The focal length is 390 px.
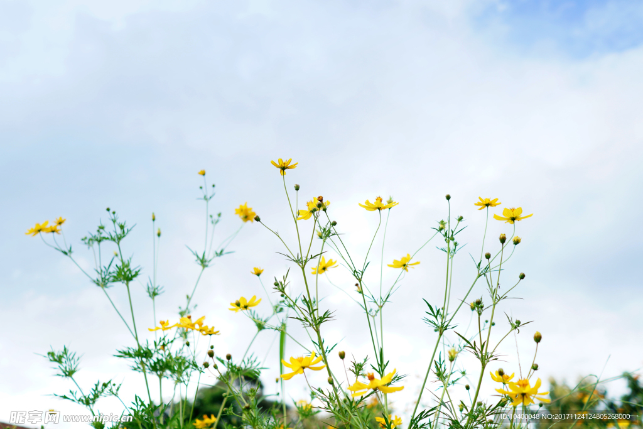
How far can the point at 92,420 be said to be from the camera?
101 inches

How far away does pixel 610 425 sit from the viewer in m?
3.14

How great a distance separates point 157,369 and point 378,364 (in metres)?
1.52

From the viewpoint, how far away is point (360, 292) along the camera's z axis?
2.20 meters

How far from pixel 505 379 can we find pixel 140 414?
2026 mm

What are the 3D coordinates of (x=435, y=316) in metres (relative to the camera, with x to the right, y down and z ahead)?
(0.61, 0.55, 2.07)

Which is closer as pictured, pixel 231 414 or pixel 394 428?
pixel 394 428

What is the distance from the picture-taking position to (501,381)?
1.83 meters

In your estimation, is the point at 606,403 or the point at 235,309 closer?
the point at 235,309

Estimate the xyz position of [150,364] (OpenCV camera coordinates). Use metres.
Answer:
(-1.12, 0.98, 2.53)

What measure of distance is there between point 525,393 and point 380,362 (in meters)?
0.63

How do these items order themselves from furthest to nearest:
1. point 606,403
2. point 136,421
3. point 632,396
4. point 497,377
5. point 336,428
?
point 632,396
point 606,403
point 136,421
point 497,377
point 336,428

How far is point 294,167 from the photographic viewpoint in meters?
2.40

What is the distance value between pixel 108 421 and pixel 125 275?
103 cm

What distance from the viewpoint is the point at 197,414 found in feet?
27.2

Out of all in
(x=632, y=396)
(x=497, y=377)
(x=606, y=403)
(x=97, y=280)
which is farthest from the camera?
(x=632, y=396)

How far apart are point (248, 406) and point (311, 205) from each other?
1.18m

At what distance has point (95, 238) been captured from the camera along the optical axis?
11.1ft

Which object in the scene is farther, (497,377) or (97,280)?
(97,280)

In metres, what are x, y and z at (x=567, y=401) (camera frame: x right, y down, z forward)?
(3.95, 2.99, 6.20)

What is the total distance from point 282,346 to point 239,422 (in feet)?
2.92

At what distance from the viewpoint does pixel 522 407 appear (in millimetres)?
1710

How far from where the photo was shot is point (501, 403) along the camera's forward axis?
5.94 ft
